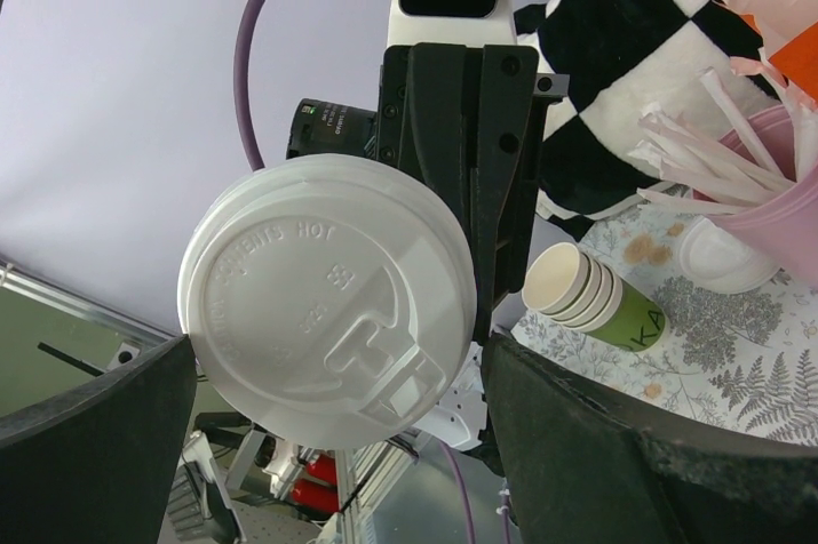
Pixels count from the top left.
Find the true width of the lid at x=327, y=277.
8.2 centimetres
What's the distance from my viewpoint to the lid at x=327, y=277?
13.3 centimetres
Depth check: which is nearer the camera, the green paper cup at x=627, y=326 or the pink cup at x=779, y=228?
The pink cup
